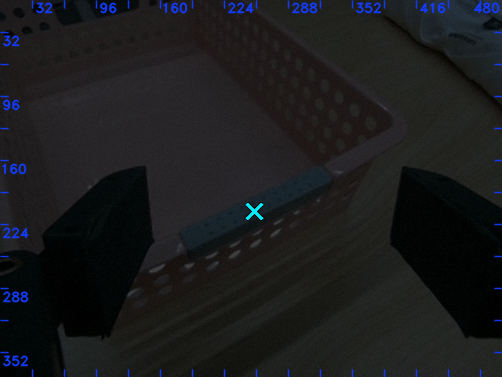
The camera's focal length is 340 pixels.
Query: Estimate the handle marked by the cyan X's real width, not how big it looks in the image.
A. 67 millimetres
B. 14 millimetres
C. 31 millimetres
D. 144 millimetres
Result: B
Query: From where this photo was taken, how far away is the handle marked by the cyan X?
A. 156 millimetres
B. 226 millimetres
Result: A
